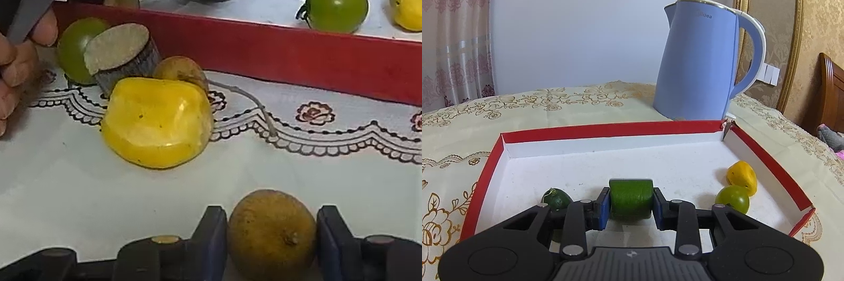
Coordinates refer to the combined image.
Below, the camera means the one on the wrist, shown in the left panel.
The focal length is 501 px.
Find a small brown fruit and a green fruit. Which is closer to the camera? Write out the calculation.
Small brown fruit: pixel (184, 71), depth ≈ 22.1 cm
Green fruit: pixel (77, 47), depth ≈ 24.6 cm
Compare the depths: 22.1 < 24.6
Closer: small brown fruit
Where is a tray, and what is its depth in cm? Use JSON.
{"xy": [355, 67], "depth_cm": 22.4}
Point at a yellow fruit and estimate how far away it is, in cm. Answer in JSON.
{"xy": [157, 124], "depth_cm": 19.9}
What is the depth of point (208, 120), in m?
0.21
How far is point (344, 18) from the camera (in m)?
0.27
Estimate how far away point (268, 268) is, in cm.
13.0
